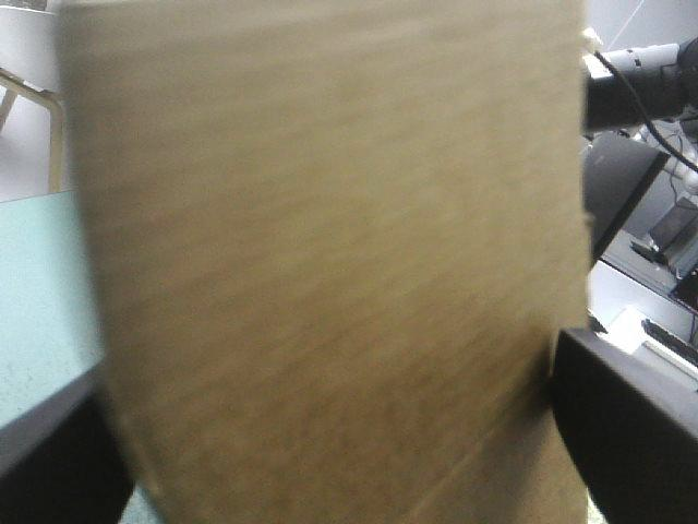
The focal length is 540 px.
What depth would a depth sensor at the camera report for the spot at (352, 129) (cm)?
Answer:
Somewhere near 8.0 centimetres.
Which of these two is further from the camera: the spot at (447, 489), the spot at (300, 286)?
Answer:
The spot at (447, 489) lies farther out.
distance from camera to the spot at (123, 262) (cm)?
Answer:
Its depth is about 6.7 centimetres.
